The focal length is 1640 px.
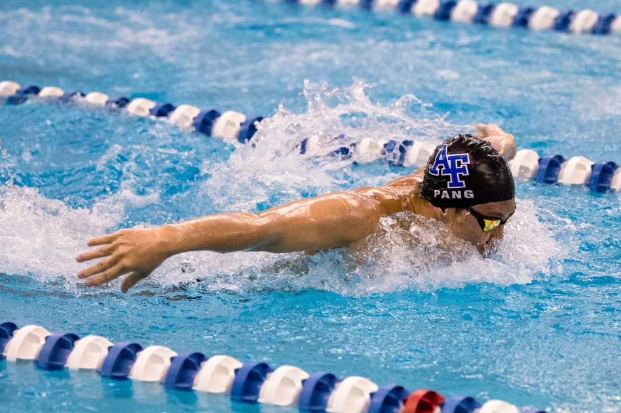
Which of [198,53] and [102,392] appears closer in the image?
[102,392]

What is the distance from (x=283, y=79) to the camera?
11935 millimetres

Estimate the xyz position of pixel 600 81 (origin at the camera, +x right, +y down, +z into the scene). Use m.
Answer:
(2.01, -0.87, 11.41)

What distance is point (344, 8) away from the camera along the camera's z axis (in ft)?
50.2

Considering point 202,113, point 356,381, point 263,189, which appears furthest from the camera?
point 202,113

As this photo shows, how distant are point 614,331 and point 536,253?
3.64 feet

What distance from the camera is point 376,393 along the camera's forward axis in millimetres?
4990

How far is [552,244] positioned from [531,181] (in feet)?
5.49

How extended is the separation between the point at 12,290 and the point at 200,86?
5199mm

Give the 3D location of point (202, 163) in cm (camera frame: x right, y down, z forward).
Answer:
(-60, -24, 919)

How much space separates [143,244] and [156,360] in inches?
30.0

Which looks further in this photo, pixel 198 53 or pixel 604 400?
pixel 198 53

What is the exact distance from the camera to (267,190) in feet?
27.7

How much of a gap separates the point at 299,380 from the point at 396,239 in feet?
3.97

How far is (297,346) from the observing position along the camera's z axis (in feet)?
19.3

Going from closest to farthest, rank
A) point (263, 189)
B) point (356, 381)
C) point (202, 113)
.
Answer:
point (356, 381) → point (263, 189) → point (202, 113)

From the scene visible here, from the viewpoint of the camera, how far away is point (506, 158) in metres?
7.78

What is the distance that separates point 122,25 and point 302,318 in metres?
8.37

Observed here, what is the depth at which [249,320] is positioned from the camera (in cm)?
625

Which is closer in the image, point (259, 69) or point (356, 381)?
point (356, 381)

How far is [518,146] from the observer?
9.63 meters

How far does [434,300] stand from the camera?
21.4 feet

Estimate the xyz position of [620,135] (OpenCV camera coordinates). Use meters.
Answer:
(1.83, -0.42, 9.71)
